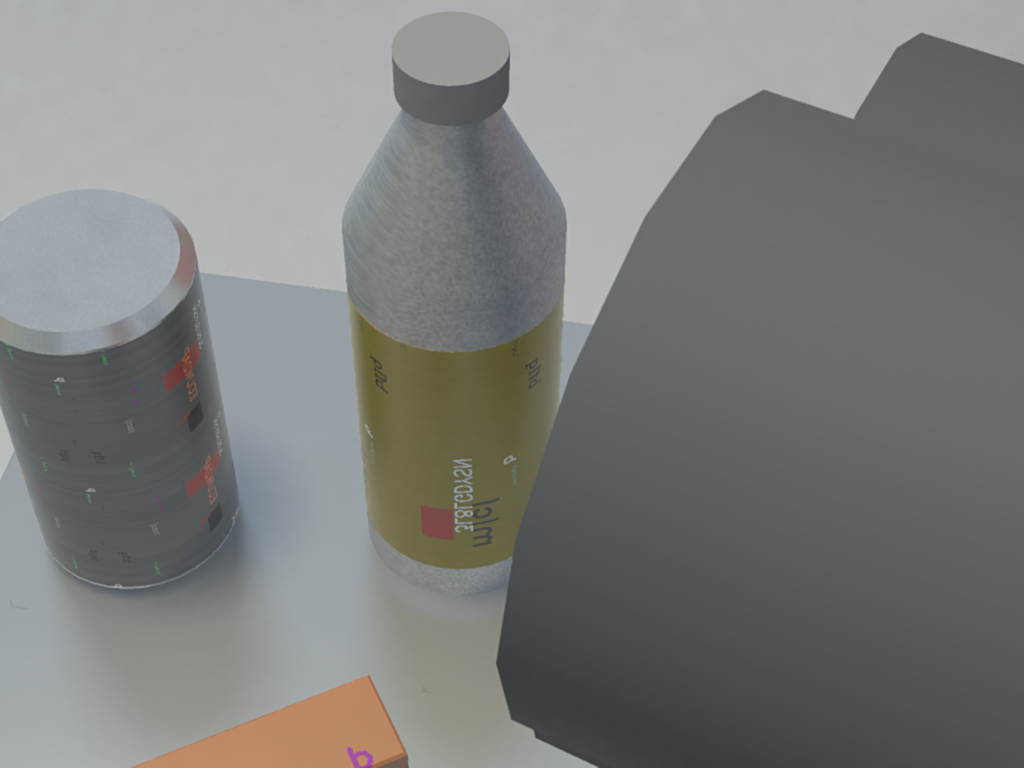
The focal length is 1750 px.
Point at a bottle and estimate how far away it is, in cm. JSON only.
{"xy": [453, 312], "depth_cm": 47.1}
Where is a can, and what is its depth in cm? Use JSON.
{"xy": [113, 387], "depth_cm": 49.6}
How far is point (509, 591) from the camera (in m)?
0.241
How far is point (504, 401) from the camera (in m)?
0.504
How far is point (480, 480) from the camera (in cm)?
52.7
